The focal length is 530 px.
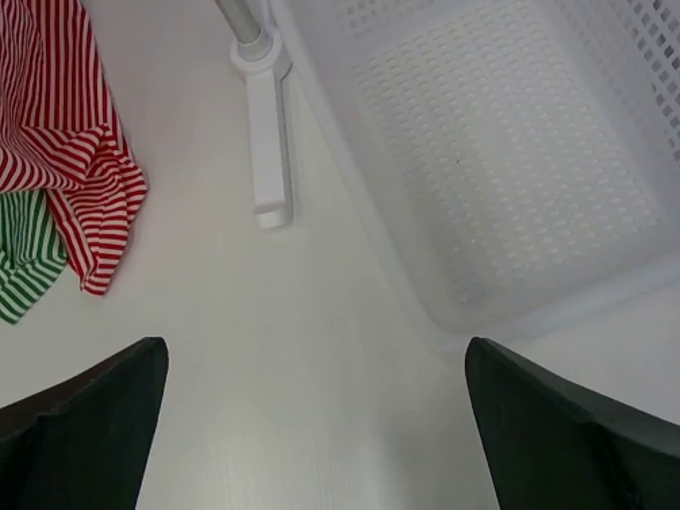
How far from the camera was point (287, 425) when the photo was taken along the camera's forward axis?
0.44 m

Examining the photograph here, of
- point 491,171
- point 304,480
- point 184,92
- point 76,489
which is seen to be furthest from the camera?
point 184,92

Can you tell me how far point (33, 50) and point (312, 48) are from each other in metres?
0.31

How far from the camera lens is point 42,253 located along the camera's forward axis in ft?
1.68

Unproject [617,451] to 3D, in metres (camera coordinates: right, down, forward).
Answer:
(0.040, 0.028, 0.075)

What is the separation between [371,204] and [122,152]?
299 mm

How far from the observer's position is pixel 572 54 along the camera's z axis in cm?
47.8

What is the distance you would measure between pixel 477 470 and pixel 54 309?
0.42m

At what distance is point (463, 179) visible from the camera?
1.544 feet

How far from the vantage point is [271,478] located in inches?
17.01

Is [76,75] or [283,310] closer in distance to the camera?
[283,310]

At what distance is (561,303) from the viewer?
0.34 meters

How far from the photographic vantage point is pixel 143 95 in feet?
1.84

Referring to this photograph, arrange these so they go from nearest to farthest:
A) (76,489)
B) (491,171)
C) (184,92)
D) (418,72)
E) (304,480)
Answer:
(76,489)
(304,480)
(491,171)
(418,72)
(184,92)

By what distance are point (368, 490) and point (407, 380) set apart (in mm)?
93

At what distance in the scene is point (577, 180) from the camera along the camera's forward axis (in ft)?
1.48

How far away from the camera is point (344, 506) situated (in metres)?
0.42

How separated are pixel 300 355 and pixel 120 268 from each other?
0.663 feet

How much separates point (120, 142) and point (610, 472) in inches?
21.59

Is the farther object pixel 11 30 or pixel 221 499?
pixel 11 30

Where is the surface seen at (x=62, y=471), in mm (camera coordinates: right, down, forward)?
(-48, 37, 87)

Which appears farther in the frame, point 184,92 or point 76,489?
point 184,92

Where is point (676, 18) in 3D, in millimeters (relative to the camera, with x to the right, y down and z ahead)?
(233, -163, 381)
